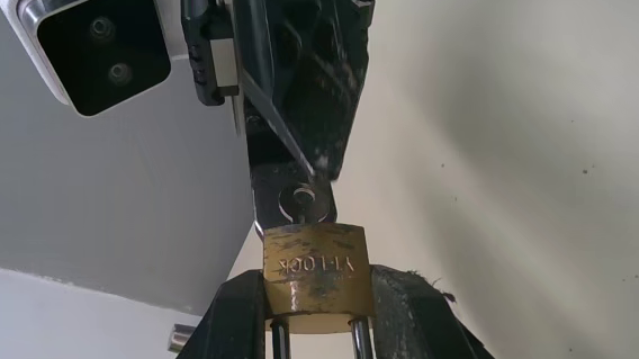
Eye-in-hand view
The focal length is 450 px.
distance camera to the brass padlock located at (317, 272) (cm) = 9.1
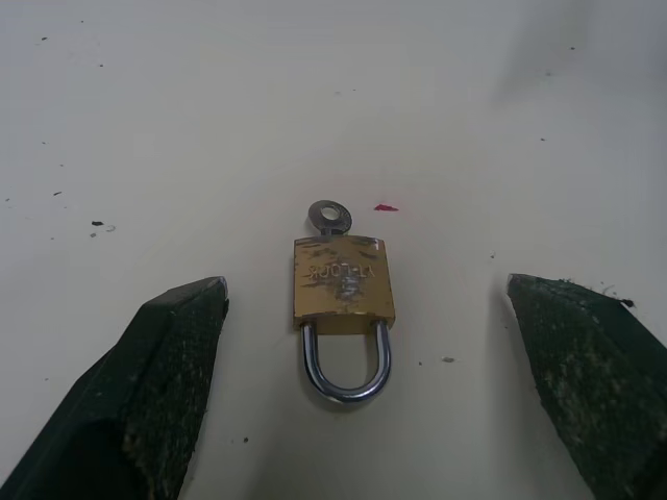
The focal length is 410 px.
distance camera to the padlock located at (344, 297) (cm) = 9.7
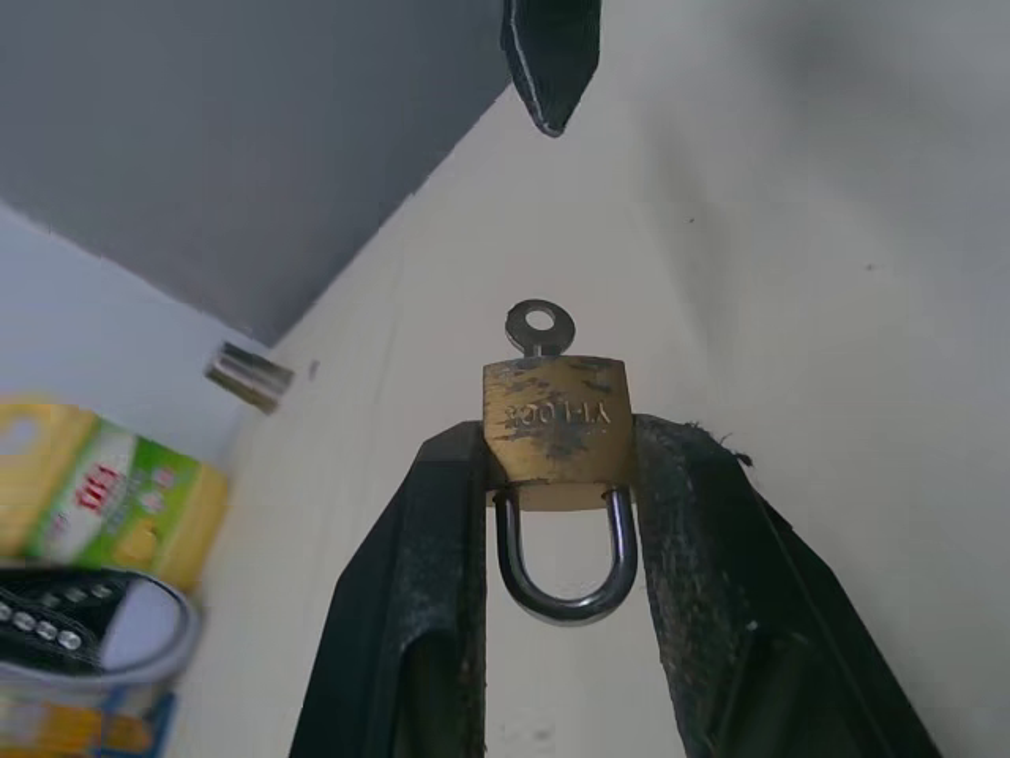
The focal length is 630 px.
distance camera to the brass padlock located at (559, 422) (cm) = 9.3
